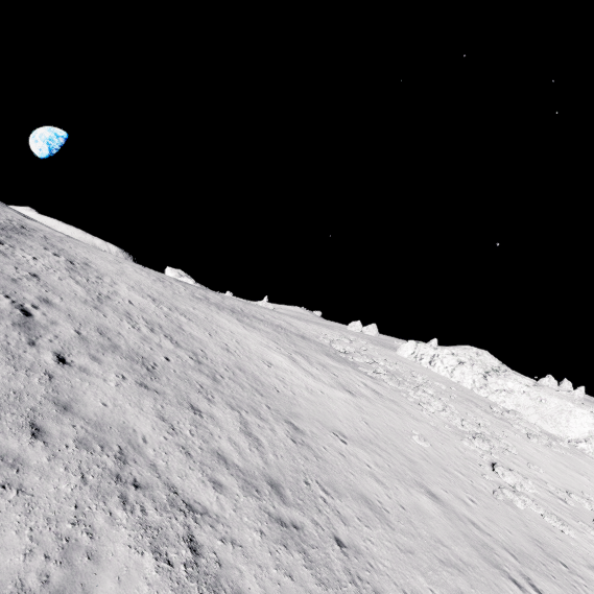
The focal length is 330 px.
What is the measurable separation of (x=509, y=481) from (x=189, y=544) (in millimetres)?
18845

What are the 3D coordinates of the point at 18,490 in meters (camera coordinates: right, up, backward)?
(-4.76, -3.33, -5.66)

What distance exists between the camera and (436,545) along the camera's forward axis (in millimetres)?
10846

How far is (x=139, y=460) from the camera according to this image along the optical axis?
25.6 feet

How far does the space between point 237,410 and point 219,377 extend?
8.58 ft

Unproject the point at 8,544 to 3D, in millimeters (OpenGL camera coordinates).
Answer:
(-4256, -3680, -4874)

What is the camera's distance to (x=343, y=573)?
308 inches

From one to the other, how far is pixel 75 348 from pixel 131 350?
7.29 ft

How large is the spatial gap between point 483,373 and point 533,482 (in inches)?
671

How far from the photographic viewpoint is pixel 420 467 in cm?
1579

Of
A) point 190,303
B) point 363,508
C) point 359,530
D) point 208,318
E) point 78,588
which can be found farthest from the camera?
point 190,303

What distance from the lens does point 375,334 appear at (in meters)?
70.0

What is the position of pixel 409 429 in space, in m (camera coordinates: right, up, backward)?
(6.79, -8.07, -19.77)

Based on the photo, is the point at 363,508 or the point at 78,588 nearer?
the point at 78,588

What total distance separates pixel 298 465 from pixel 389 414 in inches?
439

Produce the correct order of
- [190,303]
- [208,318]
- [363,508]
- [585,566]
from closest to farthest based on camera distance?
[363,508], [585,566], [208,318], [190,303]

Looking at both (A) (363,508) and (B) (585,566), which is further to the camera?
(B) (585,566)

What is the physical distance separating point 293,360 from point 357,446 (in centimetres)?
908

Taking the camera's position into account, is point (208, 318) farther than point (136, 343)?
Yes

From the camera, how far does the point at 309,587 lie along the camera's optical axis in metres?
7.01

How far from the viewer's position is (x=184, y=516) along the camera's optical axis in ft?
23.0

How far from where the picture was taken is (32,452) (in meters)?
6.49

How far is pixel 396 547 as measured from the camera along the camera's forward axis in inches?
384
